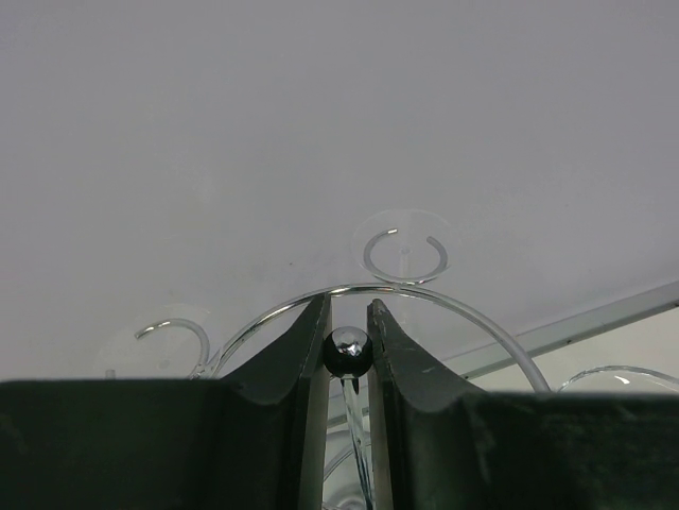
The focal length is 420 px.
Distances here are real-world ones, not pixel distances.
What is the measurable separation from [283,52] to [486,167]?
0.517 ft

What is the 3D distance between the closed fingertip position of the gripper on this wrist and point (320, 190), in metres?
0.124

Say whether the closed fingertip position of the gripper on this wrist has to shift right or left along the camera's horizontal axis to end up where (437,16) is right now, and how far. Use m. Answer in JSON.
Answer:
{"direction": "right", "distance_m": 0.046}

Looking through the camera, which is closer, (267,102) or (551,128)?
(267,102)

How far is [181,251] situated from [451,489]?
0.246 metres

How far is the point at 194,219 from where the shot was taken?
0.800 ft

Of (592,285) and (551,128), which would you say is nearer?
(551,128)

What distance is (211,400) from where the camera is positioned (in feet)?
0.111

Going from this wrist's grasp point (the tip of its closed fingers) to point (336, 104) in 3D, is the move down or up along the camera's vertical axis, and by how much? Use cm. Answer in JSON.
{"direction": "up", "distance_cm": 10.0}

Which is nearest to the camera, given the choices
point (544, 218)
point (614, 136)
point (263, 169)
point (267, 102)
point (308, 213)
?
point (267, 102)

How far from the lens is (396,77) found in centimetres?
22.3

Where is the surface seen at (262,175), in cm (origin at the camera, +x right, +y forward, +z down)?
(-4.7, 23.8, -4.6)

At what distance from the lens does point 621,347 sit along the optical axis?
42.8 centimetres

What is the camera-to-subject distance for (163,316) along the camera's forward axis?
289mm

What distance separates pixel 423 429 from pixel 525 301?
41.3 centimetres

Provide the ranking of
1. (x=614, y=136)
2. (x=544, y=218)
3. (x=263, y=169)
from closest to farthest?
1. (x=263, y=169)
2. (x=614, y=136)
3. (x=544, y=218)

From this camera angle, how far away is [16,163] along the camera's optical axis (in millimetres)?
195

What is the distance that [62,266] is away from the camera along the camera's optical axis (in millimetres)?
238

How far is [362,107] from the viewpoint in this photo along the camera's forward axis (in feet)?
0.750

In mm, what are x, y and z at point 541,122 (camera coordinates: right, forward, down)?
(131, 273, -88)

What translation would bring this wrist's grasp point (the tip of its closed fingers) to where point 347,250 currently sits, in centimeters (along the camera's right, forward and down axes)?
(0.1, 15.1, -2.3)

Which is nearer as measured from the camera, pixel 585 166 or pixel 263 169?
pixel 263 169

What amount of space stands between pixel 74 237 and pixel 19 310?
6.8 cm

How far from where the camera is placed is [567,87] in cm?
26.0

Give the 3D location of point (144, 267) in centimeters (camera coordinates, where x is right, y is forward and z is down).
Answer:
(-12.4, 25.6, 0.7)

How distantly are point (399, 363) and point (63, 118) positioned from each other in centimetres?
19.3

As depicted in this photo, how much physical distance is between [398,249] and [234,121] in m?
0.156
